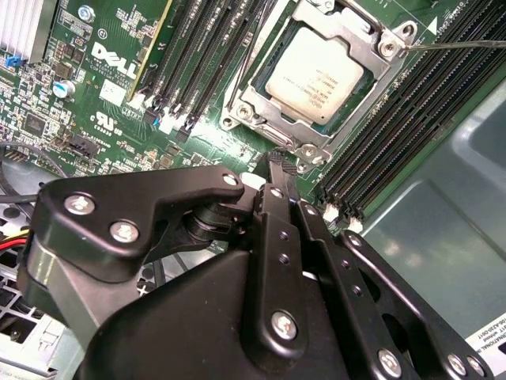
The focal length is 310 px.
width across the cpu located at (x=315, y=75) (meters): 0.043
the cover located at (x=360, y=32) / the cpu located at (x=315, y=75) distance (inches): 1.2
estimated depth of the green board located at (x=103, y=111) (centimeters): 19.0
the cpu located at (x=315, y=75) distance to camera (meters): 0.168
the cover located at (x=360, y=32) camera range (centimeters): 15.8
